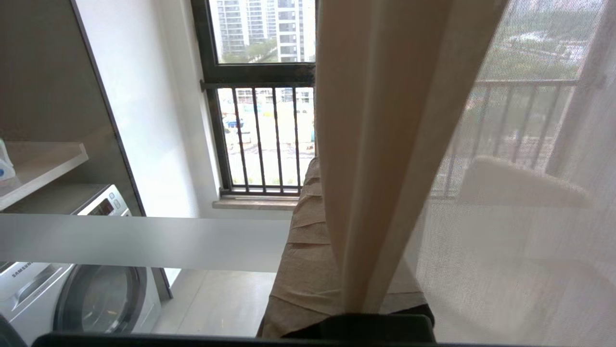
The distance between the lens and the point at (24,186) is 1.09 m.
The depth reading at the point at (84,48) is 1.07 m.
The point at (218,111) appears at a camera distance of 1.83 m.
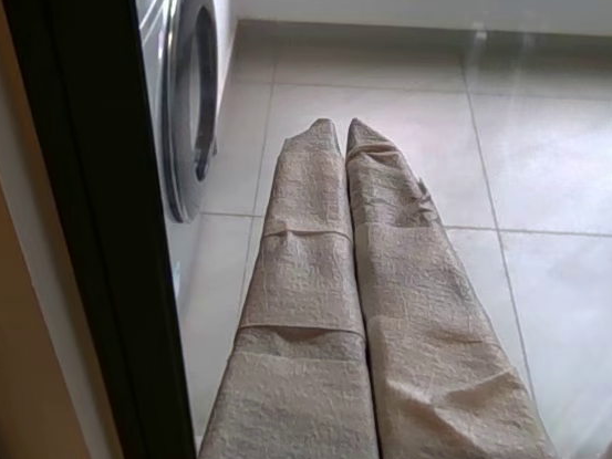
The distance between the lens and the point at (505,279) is 1.56 m.
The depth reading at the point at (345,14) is 2.08 m.
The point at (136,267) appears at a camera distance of 0.82 m.
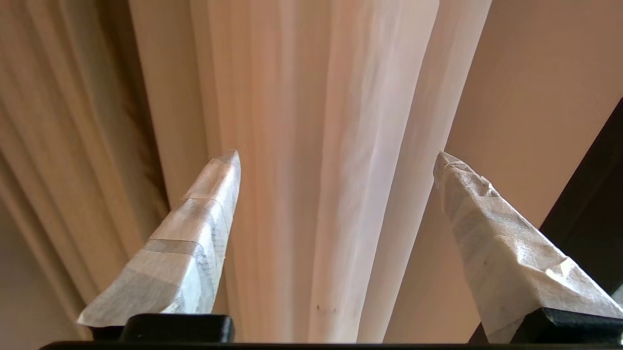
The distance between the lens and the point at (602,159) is 0.29 m.
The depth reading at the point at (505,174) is 0.29 m.
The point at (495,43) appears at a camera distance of 0.24 m.
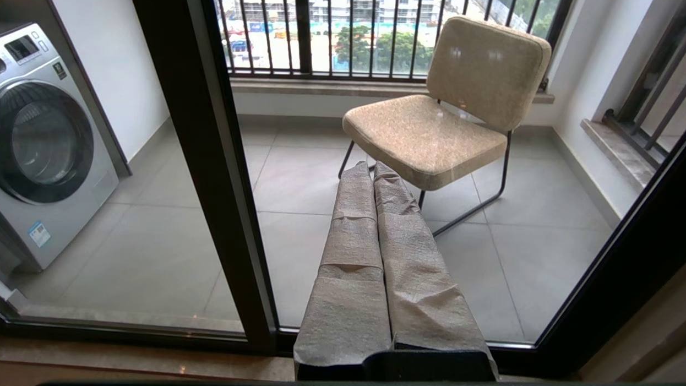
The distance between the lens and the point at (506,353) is 1.10 m.
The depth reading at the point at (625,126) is 1.56 m.
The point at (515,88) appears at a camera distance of 1.37 m.
